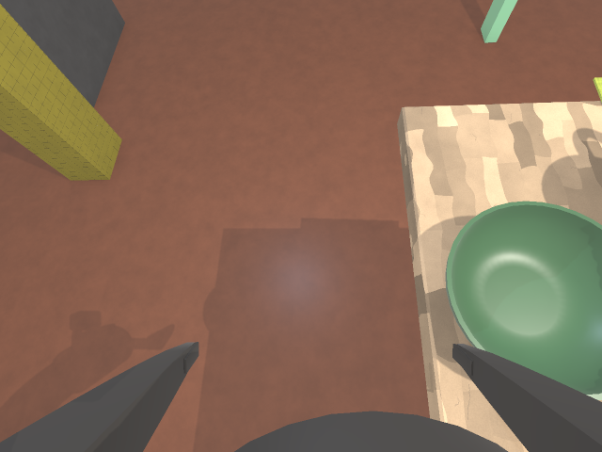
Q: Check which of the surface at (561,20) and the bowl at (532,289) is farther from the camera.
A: The surface at (561,20)
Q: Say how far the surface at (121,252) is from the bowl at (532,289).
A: 118 centimetres
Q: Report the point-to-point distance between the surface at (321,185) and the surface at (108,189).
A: 80 centimetres
